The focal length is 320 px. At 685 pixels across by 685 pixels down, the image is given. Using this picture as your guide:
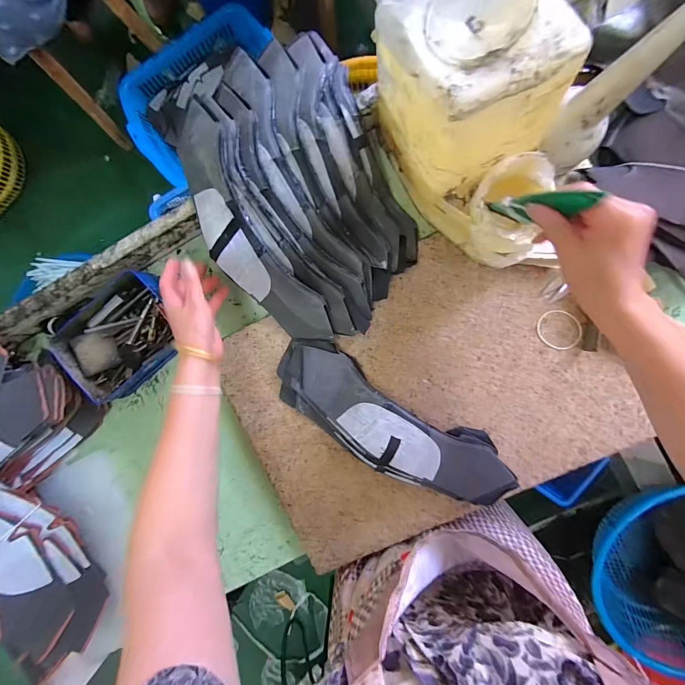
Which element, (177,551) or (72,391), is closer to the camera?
(177,551)

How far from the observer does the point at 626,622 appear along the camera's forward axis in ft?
3.108

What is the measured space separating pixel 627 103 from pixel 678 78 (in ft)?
0.283

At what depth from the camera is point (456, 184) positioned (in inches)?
14.33

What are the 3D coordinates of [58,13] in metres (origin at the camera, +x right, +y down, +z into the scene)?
(-0.742, -0.861, 0.830)

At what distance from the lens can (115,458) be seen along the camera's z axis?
52.3cm

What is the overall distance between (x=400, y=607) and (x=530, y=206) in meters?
0.357

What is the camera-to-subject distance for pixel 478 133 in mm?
296

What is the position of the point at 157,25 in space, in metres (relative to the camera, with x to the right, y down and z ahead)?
(-0.722, -1.234, 1.238)

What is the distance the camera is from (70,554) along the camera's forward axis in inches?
17.81

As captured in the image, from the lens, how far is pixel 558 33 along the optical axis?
256 millimetres

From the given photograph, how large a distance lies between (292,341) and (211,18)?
122.4cm

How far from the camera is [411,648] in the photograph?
222mm

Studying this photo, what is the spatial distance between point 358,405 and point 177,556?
24.7 centimetres

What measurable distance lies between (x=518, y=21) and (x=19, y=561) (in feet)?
2.639

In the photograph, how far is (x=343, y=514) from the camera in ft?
1.568

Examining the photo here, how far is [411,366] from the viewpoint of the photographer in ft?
1.498

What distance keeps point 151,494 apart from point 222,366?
0.663 feet

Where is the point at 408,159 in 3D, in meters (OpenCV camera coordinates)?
(0.079, -0.221, 0.382)

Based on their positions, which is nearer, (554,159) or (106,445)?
(554,159)

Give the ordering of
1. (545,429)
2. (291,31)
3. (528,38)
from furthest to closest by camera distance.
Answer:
1. (291,31)
2. (545,429)
3. (528,38)

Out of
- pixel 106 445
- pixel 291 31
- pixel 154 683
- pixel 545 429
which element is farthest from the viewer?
pixel 291 31

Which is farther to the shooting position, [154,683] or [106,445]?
[106,445]
